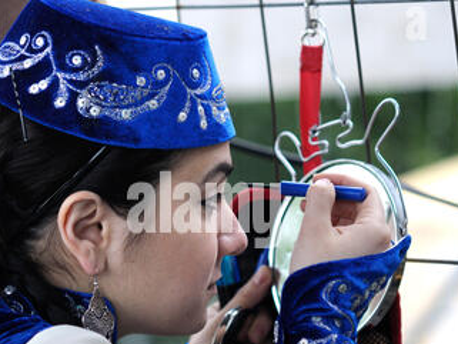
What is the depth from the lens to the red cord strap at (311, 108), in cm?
180.3
